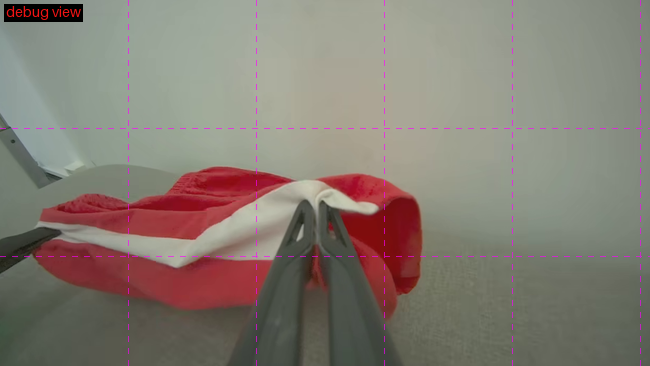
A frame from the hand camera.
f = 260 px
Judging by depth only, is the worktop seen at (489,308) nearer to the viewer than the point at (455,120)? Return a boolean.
true

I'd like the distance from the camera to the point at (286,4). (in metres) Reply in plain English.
The estimated depth of the point at (286,4) from the camera is 0.385 m.

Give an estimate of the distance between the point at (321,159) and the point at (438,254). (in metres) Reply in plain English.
The 3D distance between the point at (321,159) and the point at (438,254) comes to 0.280 m.

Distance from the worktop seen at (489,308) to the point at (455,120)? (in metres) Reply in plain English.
The segment joining the point at (455,120) and the worktop seen at (489,308) has a length of 0.253 m.

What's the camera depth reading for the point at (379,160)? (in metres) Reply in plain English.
The image puts the point at (379,160) at a depth of 0.430 m.

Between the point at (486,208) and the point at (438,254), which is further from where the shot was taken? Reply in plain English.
As for the point at (438,254) and the point at (486,208), the farther away is the point at (486,208).

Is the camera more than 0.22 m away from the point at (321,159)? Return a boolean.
true

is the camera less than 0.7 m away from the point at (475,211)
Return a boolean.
true

